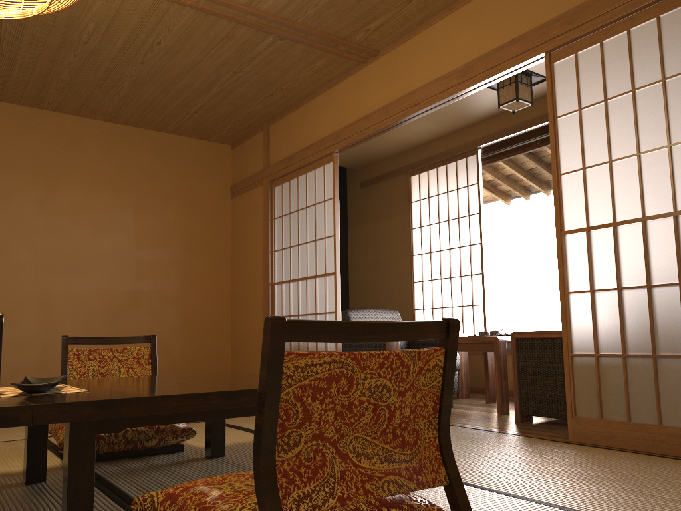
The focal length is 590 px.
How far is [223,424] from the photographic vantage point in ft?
8.49

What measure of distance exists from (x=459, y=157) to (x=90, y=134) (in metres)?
3.44

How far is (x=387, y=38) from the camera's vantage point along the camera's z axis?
397 centimetres

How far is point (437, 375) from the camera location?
51.1 inches

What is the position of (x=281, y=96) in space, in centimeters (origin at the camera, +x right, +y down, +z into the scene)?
(-49, -141, 488)

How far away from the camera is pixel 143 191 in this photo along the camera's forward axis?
549 cm

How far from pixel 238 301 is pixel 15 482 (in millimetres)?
3598

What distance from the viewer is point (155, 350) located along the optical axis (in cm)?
324

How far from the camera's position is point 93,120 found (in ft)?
17.4

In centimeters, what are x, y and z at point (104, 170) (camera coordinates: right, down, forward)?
(-213, -87, 530)

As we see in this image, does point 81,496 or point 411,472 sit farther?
point 81,496

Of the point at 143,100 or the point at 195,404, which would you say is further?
the point at 143,100

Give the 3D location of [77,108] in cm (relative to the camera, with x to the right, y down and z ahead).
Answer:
(-225, -136, 504)

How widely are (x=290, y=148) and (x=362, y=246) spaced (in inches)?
84.5

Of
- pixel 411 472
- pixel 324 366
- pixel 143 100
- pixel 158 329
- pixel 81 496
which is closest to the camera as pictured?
pixel 324 366

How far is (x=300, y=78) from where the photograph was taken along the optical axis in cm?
454

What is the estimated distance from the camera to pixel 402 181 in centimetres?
644

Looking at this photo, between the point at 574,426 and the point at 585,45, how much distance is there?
183 cm

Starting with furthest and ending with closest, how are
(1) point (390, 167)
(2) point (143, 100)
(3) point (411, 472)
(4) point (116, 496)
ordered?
(1) point (390, 167) → (2) point (143, 100) → (4) point (116, 496) → (3) point (411, 472)

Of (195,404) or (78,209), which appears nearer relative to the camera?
(195,404)

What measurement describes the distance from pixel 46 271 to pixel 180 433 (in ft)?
9.66

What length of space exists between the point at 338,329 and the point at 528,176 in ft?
19.9

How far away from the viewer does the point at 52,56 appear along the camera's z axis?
13.5 ft
